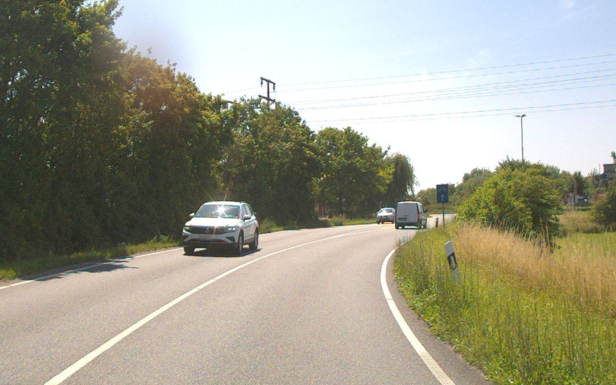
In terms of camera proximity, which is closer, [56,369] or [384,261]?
[56,369]

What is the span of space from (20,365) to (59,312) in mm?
3511

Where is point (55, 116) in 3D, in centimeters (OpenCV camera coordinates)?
(-751, -215, 2092)

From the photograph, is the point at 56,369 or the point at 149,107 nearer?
the point at 56,369

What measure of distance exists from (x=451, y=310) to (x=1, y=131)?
1452 centimetres

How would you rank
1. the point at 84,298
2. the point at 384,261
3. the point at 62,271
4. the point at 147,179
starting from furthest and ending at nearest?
1. the point at 147,179
2. the point at 384,261
3. the point at 62,271
4. the point at 84,298

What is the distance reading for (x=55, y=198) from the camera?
856 inches

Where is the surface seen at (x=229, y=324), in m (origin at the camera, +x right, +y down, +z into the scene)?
(-1.07, 1.72, 9.68)

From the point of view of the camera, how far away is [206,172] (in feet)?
119

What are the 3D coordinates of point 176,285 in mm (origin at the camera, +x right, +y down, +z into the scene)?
(-2584, 1743, 13857)

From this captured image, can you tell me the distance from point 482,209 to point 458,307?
18.8 metres

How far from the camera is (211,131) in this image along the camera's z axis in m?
34.5

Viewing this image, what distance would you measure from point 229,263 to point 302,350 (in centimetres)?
1152

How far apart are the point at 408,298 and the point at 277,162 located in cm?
3651

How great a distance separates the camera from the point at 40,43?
721 inches

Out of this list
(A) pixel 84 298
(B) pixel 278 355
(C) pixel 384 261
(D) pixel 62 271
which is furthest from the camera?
(C) pixel 384 261

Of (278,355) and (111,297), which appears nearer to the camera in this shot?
(278,355)

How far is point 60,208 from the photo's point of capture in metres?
21.6

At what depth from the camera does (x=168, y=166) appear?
30810 millimetres

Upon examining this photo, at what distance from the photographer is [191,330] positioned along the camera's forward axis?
8986 mm

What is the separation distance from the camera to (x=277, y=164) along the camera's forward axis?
4848 centimetres

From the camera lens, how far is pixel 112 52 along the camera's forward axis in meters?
20.4

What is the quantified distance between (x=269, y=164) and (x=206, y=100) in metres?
13.8
